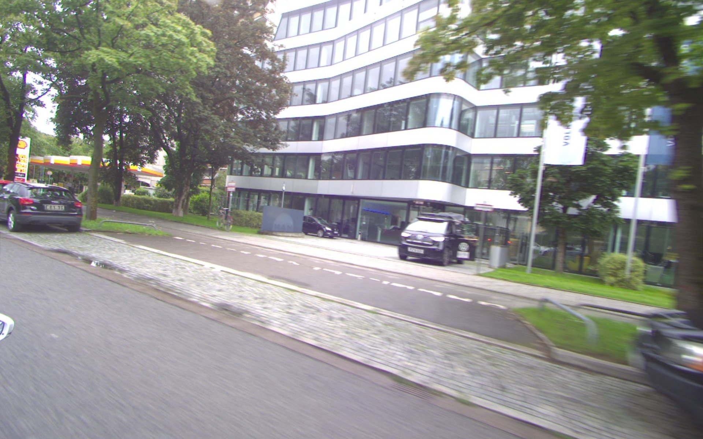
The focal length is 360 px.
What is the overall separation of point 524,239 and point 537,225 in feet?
24.9

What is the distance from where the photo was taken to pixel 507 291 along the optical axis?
30.5ft

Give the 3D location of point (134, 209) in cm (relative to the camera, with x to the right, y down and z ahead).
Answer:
(-1615, -141, 2669)

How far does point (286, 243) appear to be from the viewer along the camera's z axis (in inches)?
611

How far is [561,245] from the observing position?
17.9 m

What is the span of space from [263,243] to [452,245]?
25.2ft

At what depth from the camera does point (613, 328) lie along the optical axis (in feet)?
19.3

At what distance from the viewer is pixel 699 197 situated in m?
4.96

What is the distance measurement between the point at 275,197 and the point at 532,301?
28.9 metres

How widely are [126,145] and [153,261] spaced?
24894 mm

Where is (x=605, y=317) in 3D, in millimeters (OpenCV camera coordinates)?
(4654, 1566, 6668)

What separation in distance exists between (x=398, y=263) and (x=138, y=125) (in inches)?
1053

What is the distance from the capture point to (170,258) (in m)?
9.57

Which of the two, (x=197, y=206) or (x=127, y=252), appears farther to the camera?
(x=197, y=206)

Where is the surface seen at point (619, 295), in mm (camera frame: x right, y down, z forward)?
(7715, 1859, 10475)

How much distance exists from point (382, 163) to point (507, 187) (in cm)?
1053

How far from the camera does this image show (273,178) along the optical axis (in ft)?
110

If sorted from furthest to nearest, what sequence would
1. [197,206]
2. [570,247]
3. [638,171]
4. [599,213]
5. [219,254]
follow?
1. [197,206]
2. [570,247]
3. [599,213]
4. [638,171]
5. [219,254]

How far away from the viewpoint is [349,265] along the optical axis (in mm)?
11047

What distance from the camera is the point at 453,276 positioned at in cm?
1089

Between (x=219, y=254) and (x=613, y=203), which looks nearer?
(x=219, y=254)

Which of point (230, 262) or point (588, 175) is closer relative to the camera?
point (230, 262)

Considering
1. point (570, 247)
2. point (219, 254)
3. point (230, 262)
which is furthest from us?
point (570, 247)
